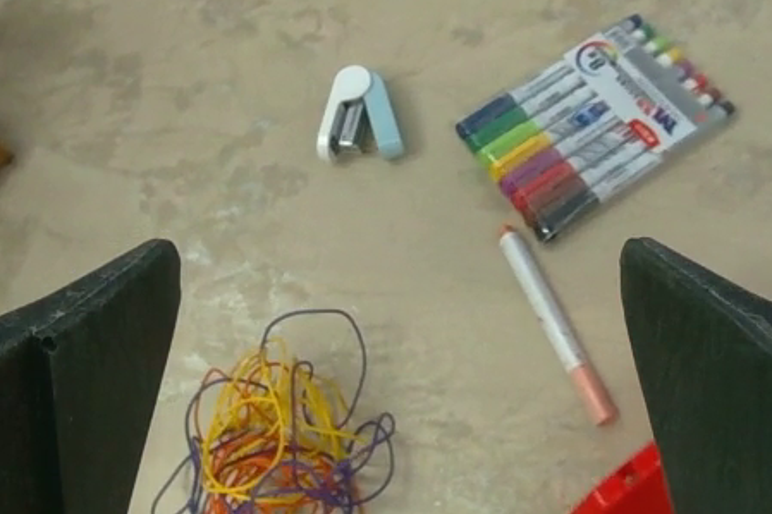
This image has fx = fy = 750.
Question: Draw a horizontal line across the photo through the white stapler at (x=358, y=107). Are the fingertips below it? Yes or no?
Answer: Yes.

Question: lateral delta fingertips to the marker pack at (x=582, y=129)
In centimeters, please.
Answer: right 10.9

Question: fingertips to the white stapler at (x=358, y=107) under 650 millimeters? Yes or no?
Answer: Yes.

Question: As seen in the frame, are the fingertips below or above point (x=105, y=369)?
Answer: Above.

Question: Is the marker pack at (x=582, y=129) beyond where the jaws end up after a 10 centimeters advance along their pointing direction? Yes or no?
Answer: Yes.

